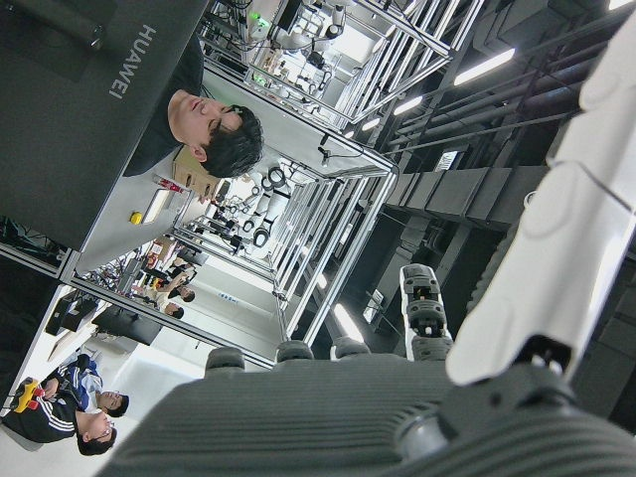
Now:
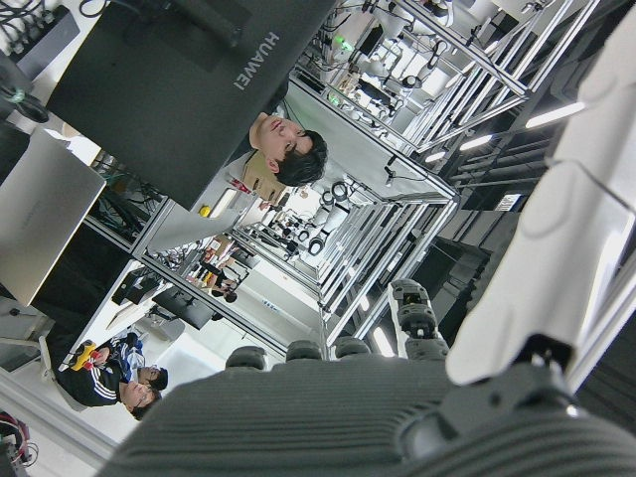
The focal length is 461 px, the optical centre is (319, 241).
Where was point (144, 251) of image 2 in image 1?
[73, 274]
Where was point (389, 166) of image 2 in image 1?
[322, 146]
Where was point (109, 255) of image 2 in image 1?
[35, 284]
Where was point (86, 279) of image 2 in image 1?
[14, 314]
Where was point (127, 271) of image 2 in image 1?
[58, 298]
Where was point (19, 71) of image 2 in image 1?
out of view
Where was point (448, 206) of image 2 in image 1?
[388, 177]
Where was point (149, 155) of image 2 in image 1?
[19, 193]
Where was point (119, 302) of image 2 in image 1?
[55, 332]
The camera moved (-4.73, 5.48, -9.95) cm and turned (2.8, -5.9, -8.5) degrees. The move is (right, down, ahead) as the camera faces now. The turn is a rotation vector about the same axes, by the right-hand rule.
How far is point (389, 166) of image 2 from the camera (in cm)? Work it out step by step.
In image 1: (322, 146)
Lens distortion: small
Without the rotation = (322, 146) rotated by (-2.8, 5.9, 8.5) degrees = (382, 174)
Shift in y = 174 - 166 = 8 px, too small to triangulate
Estimated depth: about 237.5 cm
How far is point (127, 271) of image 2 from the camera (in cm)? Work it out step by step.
In image 1: (58, 298)
Lens distortion: small
Without the rotation = (58, 298) rotated by (-2.8, 5.9, 8.5) degrees = (109, 283)
Shift in x = 109 - 127 = -18 px
Pixels from centre = 109 - 319 = -210 px
Depth = (focal length * move right - pixels from centre * move ahead) / shift = (461 * (-4.73) - (-210) * (-9.95)) / (-18) = (-2180.53 - 2089.5) / (-18) = -4270.03 / (-18) = 237.2 cm
